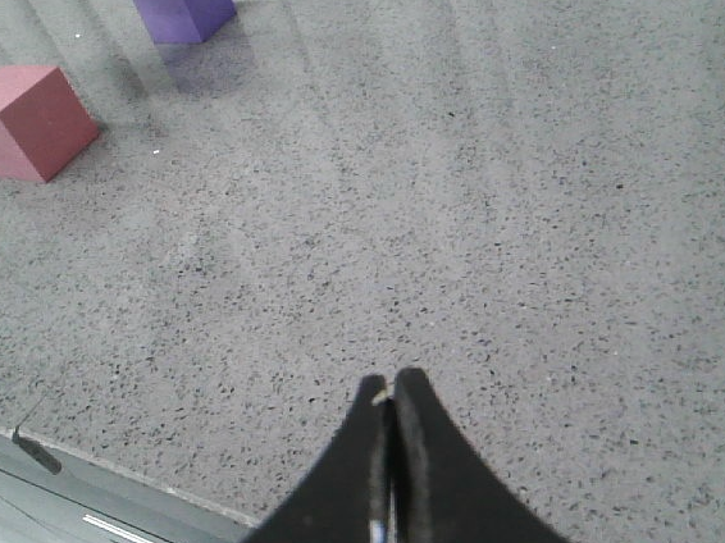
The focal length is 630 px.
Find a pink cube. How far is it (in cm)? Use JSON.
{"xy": [37, 122], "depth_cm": 44.3}
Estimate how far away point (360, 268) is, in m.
0.329
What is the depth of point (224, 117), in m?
0.471
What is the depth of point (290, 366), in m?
0.293
